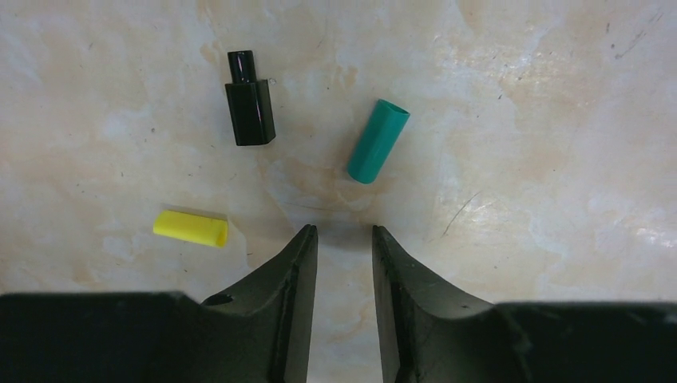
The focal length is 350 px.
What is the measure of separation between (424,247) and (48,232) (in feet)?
0.615

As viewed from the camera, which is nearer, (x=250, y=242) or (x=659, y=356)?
(x=659, y=356)

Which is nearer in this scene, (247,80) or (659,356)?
(659,356)

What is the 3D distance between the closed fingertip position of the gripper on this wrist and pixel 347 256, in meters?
0.015

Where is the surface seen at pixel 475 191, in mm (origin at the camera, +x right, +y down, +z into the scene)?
(53, 0, 139)

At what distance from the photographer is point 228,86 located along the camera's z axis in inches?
4.79

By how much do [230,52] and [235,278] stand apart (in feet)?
0.352

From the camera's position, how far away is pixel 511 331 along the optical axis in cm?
3.2

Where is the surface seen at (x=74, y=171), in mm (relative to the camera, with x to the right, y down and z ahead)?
(-124, -9, 157)

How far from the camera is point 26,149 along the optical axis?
0.155m

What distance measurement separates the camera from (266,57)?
127mm

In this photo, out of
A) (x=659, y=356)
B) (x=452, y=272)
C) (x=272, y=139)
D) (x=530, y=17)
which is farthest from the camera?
(x=452, y=272)

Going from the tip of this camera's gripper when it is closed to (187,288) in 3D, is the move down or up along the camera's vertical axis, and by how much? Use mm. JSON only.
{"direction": "down", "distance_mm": 31}

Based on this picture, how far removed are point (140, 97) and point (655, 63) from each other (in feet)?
0.616

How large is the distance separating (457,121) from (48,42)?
16.2cm

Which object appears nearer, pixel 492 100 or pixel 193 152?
pixel 492 100

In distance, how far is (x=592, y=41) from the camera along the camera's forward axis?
0.113 meters

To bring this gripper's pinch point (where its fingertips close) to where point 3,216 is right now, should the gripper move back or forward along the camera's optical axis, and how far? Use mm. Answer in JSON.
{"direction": "forward", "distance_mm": 24}

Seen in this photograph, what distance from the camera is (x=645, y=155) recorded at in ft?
0.412

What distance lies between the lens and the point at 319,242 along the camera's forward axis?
0.517 feet

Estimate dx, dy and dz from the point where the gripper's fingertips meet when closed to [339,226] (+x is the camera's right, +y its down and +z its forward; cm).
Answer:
(-0.2, -0.4, 0.3)

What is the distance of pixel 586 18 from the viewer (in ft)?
0.362

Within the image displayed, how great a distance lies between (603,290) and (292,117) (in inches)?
6.07

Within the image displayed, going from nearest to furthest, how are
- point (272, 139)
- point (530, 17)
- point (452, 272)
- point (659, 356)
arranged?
point (659, 356) < point (530, 17) < point (272, 139) < point (452, 272)

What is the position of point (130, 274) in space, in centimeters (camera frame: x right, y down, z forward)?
(-11.2, 4.4, 17.9)

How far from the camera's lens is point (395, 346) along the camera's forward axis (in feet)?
0.252

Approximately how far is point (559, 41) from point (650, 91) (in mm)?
37
